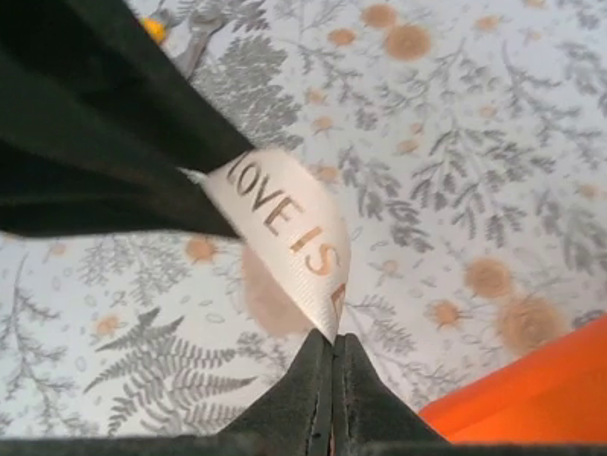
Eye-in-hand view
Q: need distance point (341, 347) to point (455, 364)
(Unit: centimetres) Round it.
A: About 25 centimetres.
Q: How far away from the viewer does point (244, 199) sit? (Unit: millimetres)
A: About 156 millimetres.
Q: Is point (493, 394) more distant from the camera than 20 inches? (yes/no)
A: No.
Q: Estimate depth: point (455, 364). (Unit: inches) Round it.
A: About 14 inches.
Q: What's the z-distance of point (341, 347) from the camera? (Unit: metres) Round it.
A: About 0.13 metres.
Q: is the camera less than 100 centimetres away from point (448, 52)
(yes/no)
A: Yes.
